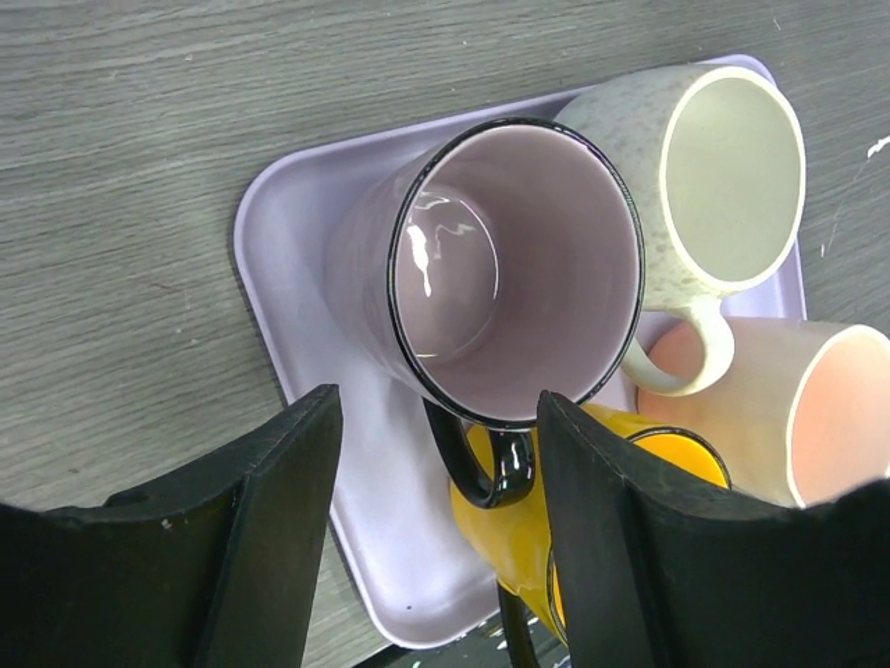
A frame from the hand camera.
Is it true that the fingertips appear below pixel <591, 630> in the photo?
no

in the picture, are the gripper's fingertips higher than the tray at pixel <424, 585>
yes

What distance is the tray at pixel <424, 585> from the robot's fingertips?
approximately 0.141 metres

